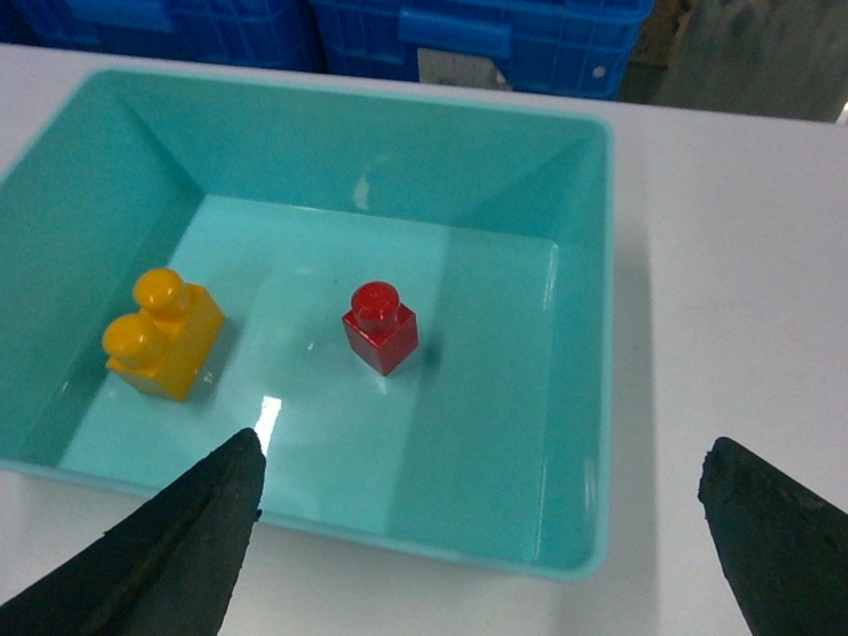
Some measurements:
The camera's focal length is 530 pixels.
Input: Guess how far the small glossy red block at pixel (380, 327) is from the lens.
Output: approx. 11.2 inches
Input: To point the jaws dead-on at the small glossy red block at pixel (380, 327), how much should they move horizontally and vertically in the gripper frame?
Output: left 1.5 inches / down 2.8 inches
